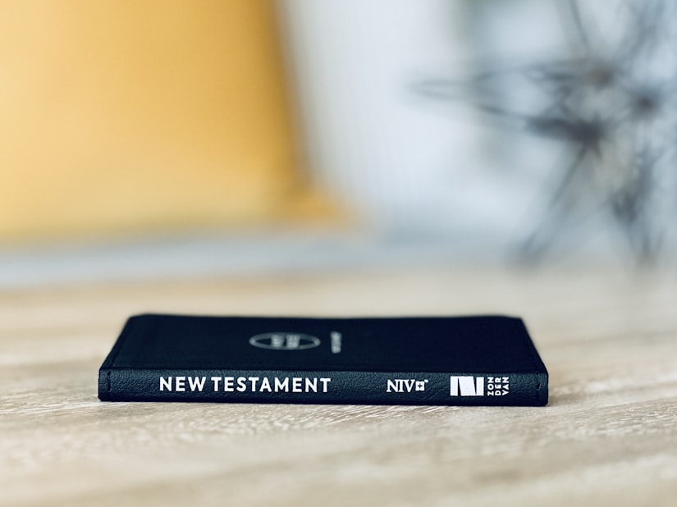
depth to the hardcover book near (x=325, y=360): 43.9cm
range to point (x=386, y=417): 43.3cm
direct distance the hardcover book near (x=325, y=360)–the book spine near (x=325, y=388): 1.1cm
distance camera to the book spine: 43.2cm
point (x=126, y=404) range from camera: 43.6cm
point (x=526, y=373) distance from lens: 43.6cm
